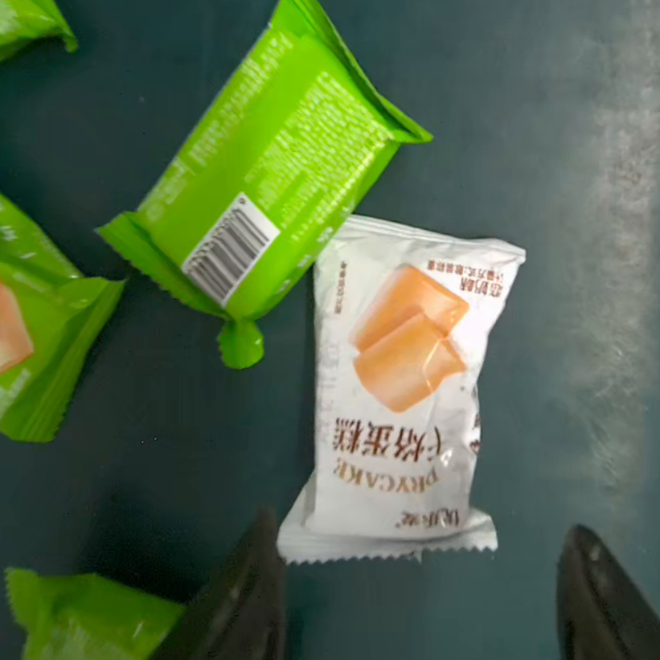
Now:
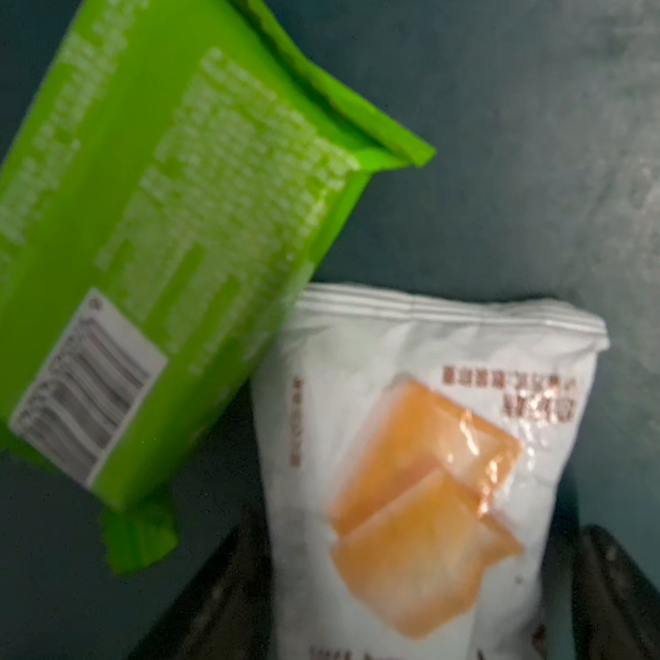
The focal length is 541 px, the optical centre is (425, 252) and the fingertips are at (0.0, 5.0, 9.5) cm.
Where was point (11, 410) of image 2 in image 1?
[185, 257]
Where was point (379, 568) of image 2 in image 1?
[381, 370]
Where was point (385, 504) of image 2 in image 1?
[388, 332]
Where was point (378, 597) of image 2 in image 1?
[379, 388]
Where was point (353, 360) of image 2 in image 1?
[377, 254]
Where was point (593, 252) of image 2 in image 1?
[524, 214]
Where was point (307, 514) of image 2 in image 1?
[342, 341]
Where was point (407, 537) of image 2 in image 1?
[399, 352]
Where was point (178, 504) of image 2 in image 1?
[265, 333]
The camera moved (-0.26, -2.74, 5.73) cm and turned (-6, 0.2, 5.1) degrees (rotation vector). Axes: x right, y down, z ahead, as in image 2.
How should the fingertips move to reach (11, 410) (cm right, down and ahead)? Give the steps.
Match in image 1: (185, 257)
Lens distortion: small
Without the rotation = (185, 257) rotated by (6, -0.2, -5.1) degrees = (181, 222)
Shift in y = 222 - 410 = -188 px
Pixels from centre = 222 - 252 = -30 px
Depth = (focal length · move down - pixels from centre · move ahead) / shift = (541 · (-2.74) - (-30) · 5.73) / (-188) = (-1482.34 - (-171.9)) / (-188) = -1310.44 / (-188) = 7.0 cm
Right of the camera = (x - centre x) · depth / focal length = (11 - 425) · 7.0 / 541 = -5.4 cm
Down from the camera = (y - centre y) · depth / focal length = (410 - 252) · 7.0 / 541 = 2.0 cm
From the fingertips = (right, down, depth) - fingertips = (-5.4, 2.0, 7.0) - (0.0, 5.0, 9.5) = (-5.4, -3.0, -2.5) cm
Between the fingers? no
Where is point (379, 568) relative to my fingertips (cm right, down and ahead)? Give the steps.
Match in image 1: (381, 370)
Lens distortion: small
Without the rotation = (381, 370) rotated by (6, -0.2, -5.1) degrees = (388, 315)
Shift in y = 315 - 568 = -253 px
Pixels from centre = 315 - 252 = 63 px
Depth = (focal length · move down - pixels from centre · move ahead) / shift = (541 · (-2.74) - 63 · 5.73) / (-253) = (-1482.34 - 360.99) / (-253) = -1843.33 / (-253) = 7.3 cm
Right of the camera ≈ -0.6 cm
Down from the camera ≈ 4.0 cm
From the fingertips = (right, down, depth) - fingertips = (-0.6, 4.0, 7.3) - (0.0, 5.0, 9.5) = (-0.6, -1.0, -2.2) cm
Between the fingers? no
